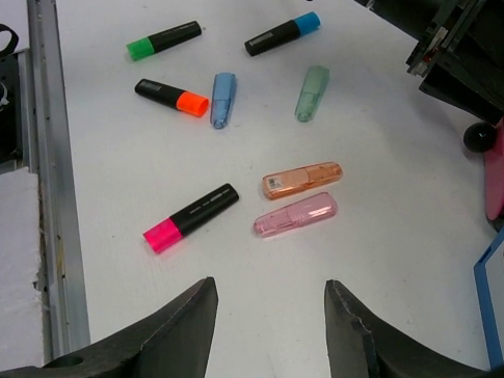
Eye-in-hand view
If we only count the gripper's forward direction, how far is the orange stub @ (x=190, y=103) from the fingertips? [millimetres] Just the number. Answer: 364
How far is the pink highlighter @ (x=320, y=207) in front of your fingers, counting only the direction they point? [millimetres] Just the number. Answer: 209
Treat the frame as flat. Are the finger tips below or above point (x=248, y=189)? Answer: below
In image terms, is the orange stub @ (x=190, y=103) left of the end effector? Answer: yes
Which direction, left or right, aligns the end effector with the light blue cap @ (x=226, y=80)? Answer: left
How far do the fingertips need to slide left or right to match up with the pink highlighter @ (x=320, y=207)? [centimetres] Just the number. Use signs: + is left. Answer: -3.9
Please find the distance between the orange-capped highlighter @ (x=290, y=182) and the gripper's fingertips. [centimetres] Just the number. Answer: 29.2
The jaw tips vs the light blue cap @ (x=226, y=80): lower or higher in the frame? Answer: lower
